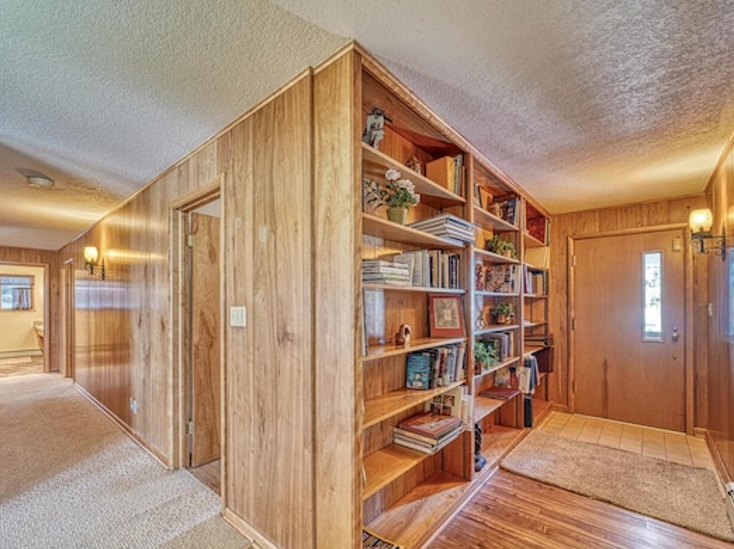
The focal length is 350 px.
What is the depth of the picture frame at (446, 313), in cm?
224.2
